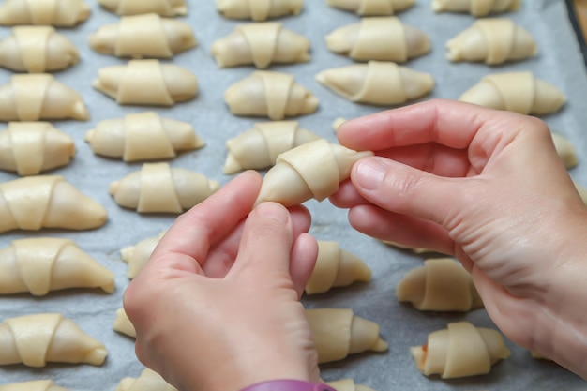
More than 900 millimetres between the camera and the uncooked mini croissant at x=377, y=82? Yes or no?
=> No.
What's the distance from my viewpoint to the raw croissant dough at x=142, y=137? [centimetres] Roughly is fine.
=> Looks like 59 centimetres.
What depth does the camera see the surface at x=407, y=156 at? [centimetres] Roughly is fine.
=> Somewhere near 54 centimetres.
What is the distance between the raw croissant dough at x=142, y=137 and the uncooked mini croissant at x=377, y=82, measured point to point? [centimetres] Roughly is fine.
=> Roughly 16 centimetres.
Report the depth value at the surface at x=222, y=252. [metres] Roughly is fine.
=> Maybe 0.50 metres.
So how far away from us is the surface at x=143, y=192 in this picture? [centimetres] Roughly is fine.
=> It's roughly 58 centimetres from the lens.
